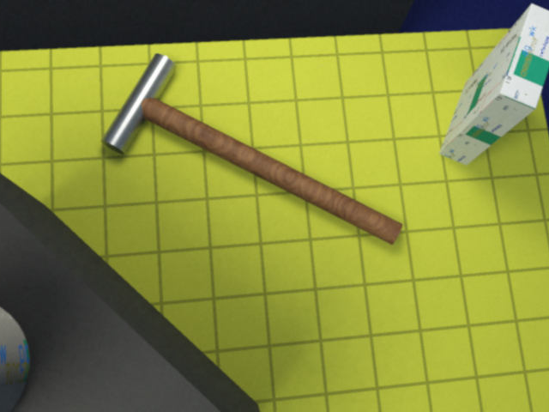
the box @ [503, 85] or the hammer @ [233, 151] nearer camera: the box
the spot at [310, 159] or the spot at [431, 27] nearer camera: the spot at [310, 159]
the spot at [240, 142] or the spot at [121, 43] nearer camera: the spot at [240, 142]
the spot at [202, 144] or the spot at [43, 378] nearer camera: the spot at [43, 378]
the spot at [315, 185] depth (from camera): 63.2cm
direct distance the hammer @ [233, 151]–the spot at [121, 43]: 70.9cm
